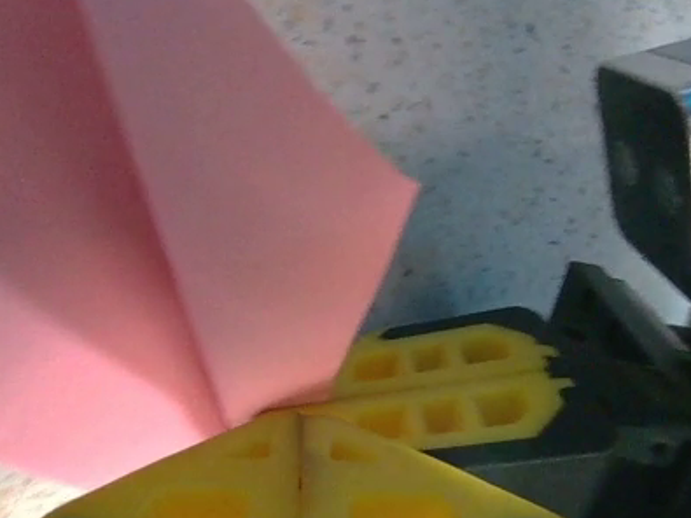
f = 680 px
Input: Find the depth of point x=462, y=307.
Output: 20.4 centimeters
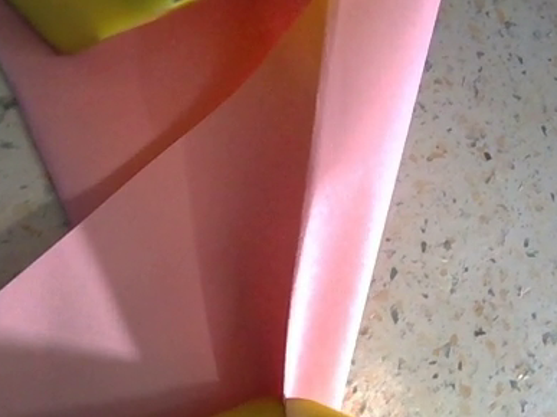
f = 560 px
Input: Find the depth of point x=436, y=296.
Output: 11.7 centimeters
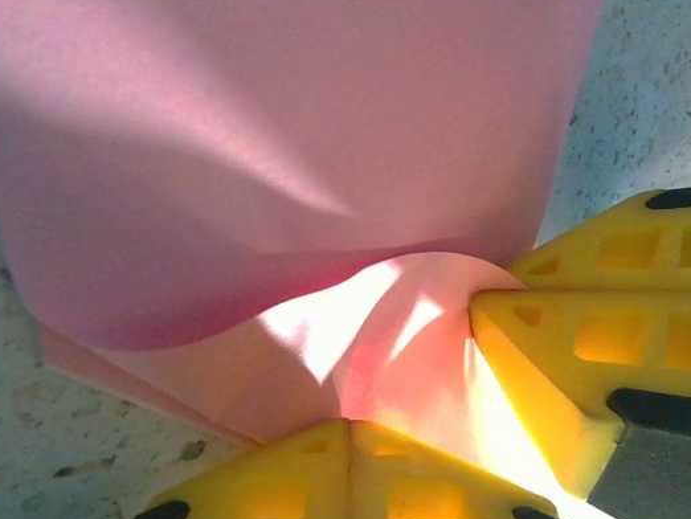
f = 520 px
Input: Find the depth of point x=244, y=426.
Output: 7.9 centimeters
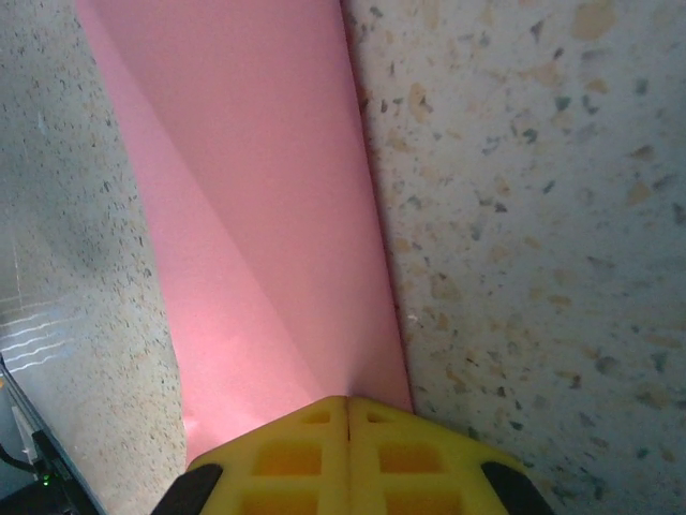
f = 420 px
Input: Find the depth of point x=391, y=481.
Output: 5.9 centimeters
